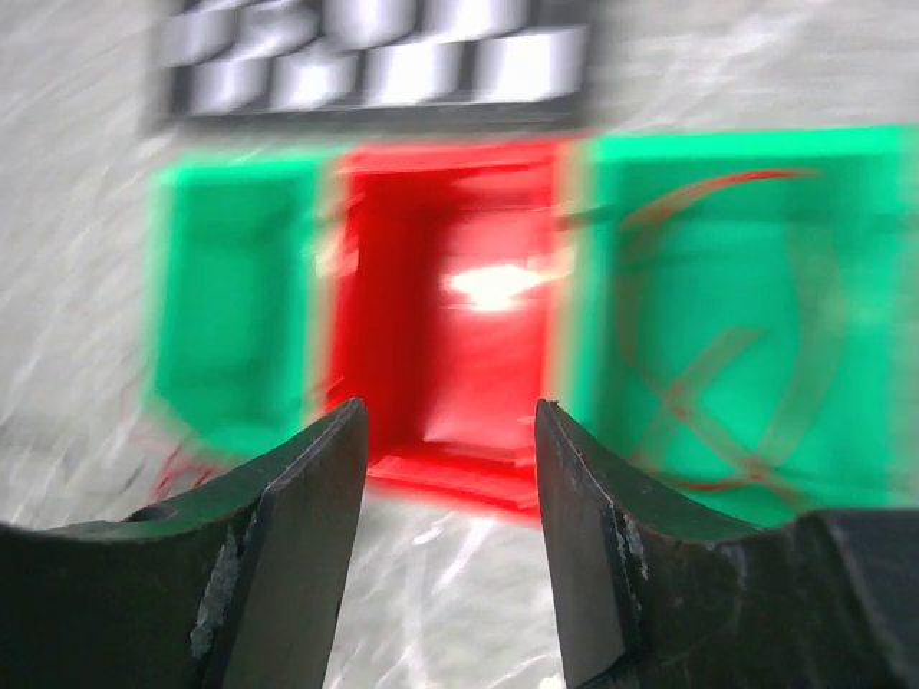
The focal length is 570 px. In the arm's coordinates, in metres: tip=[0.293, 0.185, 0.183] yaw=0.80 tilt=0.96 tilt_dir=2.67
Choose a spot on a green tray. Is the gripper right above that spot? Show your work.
Green tray: at (234, 272)
Going straight down, the gripper lands at: (587, 384)
Gap right in the picture: about -0.226 m
Gap up in the picture: about 0.070 m
Picture right, in the arm's axes = (cos(yaw), sin(yaw)) = (cos(0.80), sin(0.80)) = (0.697, 0.717)
Picture up, in the arm's axes = (-sin(yaw), cos(yaw)) = (-0.717, 0.697)
Move = gap right * picture right + gap up * picture up = -0.226 * (0.697, 0.717) + 0.070 * (-0.717, 0.697) = (-0.208, -0.113) m
Target = tip + move = (0.293, 0.185) + (-0.208, -0.113) = (0.085, 0.072) m
Distance to move = sqrt((-0.208)^2 + (-0.113)^2) = 0.237 m
Lined up (within 0.02 m)? 0.237 >= 0.02, so no
